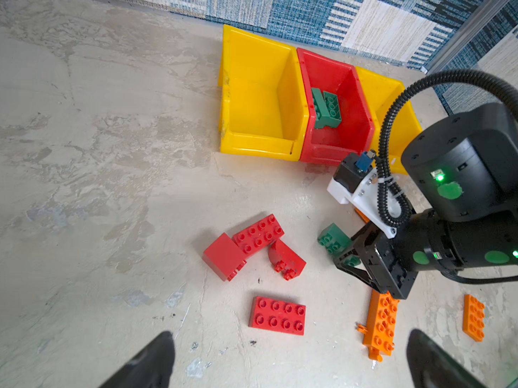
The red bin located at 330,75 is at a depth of 0.44 m.
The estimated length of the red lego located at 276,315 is 0.06 m.
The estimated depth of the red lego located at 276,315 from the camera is 0.28 m.
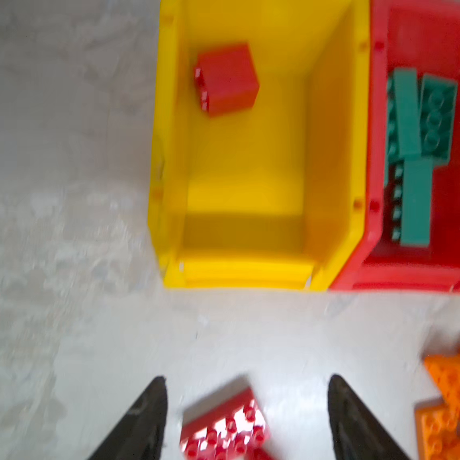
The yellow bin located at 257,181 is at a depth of 0.23 m.
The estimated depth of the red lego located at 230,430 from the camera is 0.20 m.
